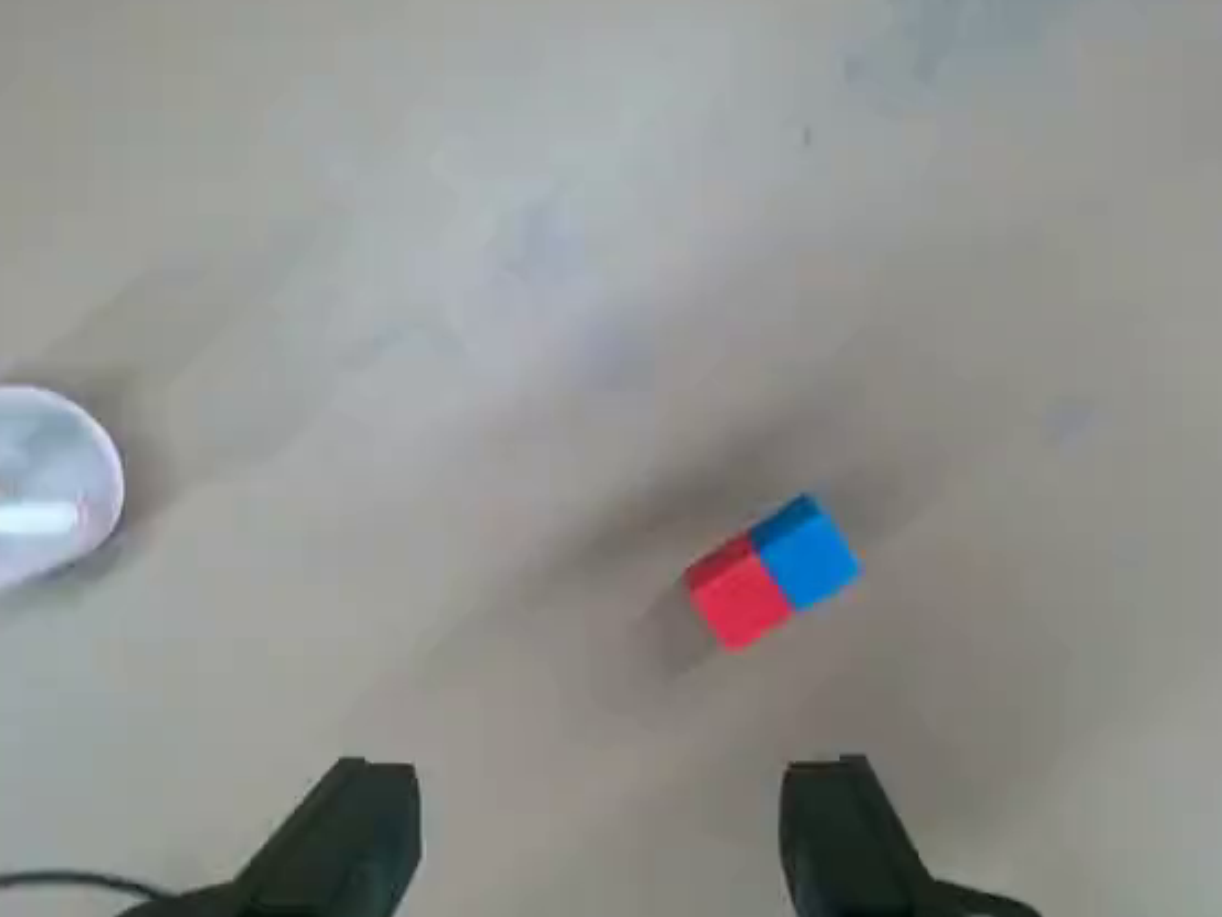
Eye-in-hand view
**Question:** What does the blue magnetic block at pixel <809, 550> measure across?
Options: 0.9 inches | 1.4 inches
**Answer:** 1.4 inches

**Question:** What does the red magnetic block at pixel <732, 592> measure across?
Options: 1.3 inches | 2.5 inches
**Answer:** 1.3 inches

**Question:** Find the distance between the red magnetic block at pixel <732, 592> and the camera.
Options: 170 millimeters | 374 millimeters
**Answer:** 374 millimeters

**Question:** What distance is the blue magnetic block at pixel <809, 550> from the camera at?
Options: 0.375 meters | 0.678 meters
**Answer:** 0.375 meters

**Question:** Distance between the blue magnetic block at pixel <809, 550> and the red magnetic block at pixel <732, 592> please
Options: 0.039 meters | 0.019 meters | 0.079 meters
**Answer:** 0.039 meters

